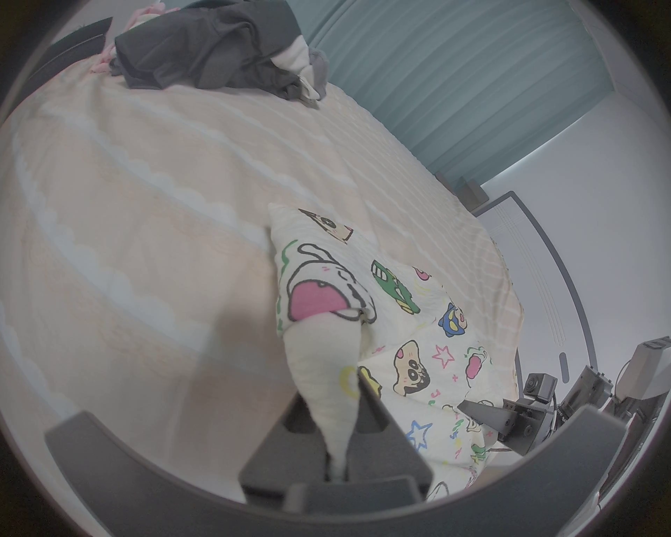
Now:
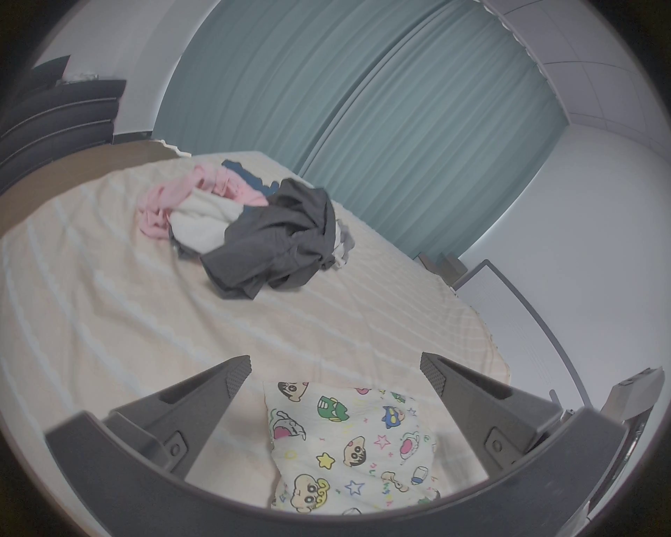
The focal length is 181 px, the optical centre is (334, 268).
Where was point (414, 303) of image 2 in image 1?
[421, 191]
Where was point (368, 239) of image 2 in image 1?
[371, 122]
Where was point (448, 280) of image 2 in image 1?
[467, 205]
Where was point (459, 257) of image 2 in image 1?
[482, 185]
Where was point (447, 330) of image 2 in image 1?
[459, 239]
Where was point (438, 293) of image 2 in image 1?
[452, 206]
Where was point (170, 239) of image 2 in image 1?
out of view
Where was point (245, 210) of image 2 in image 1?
out of view
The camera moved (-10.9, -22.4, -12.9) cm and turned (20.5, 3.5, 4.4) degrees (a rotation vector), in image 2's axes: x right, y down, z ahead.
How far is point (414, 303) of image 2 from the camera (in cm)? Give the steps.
Match in image 1: (421, 191)
Lens distortion: too large to triangulate
Depth by eye ≈ 74.8 cm
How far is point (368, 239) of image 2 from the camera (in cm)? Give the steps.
Match in image 1: (371, 122)
Lens distortion: too large to triangulate
Depth by eye ≈ 98.7 cm
